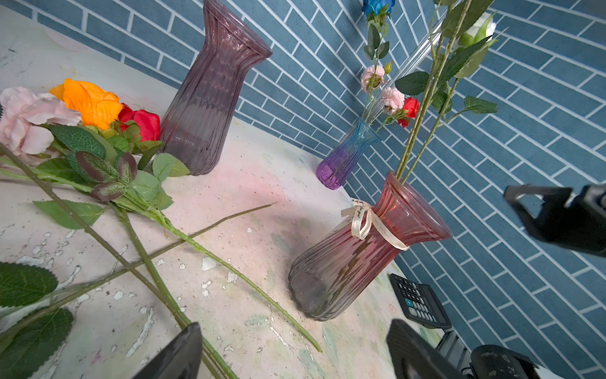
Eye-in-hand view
[request] In the horizontal range covered by the vase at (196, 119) and the leaf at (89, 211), is the leaf at the left or right end?
[reply] Left
[request] If the leaf were turned to face the vase, would it be facing to the left or right in the photo?
[reply] Right
